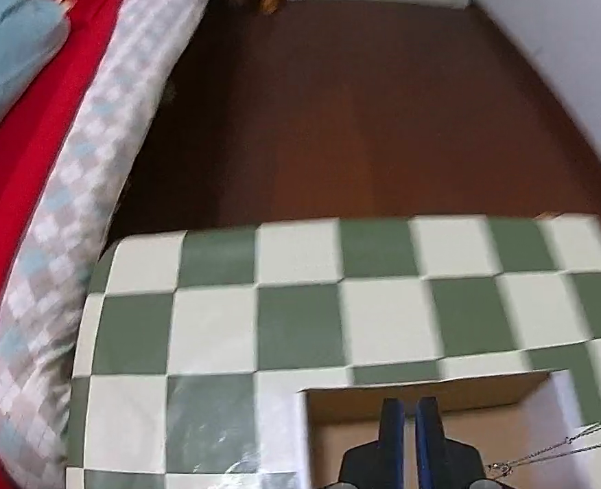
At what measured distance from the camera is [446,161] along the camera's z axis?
1099 mm

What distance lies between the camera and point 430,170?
3.527 feet

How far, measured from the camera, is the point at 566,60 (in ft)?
3.766

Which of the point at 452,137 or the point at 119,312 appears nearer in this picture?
the point at 119,312

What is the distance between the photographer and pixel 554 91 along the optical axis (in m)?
1.246

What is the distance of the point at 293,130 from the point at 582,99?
928 mm

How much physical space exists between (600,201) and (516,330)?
100.6 centimetres

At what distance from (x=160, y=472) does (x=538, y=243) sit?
0.407 metres

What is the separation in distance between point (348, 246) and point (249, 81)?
1.152 m

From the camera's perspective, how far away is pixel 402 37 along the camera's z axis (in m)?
1.591

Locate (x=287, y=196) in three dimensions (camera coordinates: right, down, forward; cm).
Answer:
(-3.3, -11.7, 102.3)

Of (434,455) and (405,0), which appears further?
(405,0)

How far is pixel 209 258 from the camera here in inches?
15.08

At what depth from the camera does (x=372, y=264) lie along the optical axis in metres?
0.370

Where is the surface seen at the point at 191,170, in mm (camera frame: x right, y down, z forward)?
(-296, -199, 1095)

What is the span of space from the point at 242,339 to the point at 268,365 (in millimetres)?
31

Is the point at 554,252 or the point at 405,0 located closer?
the point at 554,252

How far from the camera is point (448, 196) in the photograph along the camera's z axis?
3.339 feet

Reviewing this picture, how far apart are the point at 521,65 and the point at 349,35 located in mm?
710

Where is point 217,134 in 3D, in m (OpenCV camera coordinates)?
(-0.249, -0.317, 1.186)

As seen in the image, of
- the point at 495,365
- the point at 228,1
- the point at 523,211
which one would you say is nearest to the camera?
the point at 495,365

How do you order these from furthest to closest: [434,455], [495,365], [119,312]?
[119,312] → [495,365] → [434,455]

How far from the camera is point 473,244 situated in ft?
1.249
